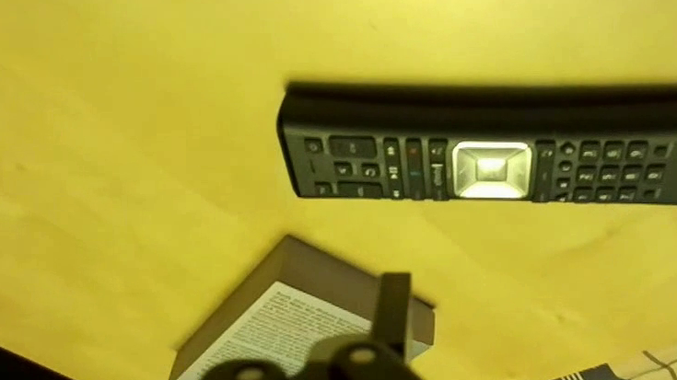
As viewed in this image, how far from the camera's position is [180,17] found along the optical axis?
0.958 feet

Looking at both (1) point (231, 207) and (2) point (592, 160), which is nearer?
(2) point (592, 160)

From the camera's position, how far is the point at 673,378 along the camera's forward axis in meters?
1.35

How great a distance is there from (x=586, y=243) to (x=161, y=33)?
229mm

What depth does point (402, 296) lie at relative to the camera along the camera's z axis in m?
0.14

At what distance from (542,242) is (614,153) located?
0.09 m

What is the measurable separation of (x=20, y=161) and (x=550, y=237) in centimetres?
27.6

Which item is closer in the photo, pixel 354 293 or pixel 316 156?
pixel 316 156

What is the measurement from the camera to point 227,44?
0.30m

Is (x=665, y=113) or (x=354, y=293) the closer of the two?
(x=665, y=113)

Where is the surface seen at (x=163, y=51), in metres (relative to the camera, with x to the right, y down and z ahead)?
(-0.073, -0.059, 0.305)

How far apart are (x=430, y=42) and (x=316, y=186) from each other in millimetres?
84

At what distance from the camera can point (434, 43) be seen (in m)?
0.28

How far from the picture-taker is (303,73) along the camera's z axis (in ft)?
0.98

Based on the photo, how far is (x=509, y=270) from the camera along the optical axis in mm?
368

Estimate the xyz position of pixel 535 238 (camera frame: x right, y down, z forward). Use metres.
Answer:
(0.104, 0.026, 0.348)

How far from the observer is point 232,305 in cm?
41.0

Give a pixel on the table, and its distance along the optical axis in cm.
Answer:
(109, 74), 32.0 cm
